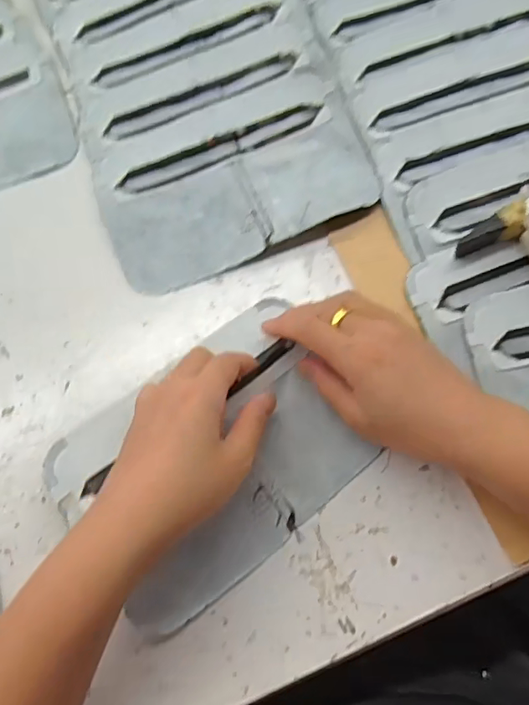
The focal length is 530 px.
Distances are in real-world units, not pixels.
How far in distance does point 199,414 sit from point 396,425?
10.8 centimetres

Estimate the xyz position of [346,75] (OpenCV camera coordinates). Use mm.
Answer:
(65, -218, 416)

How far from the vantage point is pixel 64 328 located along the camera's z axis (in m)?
0.371

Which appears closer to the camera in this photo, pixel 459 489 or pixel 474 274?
pixel 459 489

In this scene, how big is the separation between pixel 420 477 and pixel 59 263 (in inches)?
11.41

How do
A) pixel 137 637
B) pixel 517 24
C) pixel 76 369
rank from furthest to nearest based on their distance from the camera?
pixel 517 24 > pixel 76 369 > pixel 137 637

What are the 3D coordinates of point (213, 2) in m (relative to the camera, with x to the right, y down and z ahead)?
(-0.043, -0.290, 0.439)

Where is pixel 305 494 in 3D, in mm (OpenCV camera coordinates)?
(25, 87, 326)

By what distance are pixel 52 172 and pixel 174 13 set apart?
0.566ft

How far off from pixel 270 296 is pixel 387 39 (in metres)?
0.238

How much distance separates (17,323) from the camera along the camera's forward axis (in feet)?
1.222

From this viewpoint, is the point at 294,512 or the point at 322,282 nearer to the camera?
the point at 294,512

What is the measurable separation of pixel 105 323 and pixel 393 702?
1.045ft

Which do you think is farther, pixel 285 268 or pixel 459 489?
pixel 285 268

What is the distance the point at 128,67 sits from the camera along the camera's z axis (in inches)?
16.89

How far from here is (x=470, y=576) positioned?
0.998 feet

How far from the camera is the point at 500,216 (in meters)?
0.356

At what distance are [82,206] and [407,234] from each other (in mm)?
240

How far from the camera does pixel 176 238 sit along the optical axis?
0.385 metres

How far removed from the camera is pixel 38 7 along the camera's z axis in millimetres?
445

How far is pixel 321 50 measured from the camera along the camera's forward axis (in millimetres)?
413

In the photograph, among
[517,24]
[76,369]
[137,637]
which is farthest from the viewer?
[517,24]

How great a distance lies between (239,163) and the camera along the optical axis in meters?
0.397
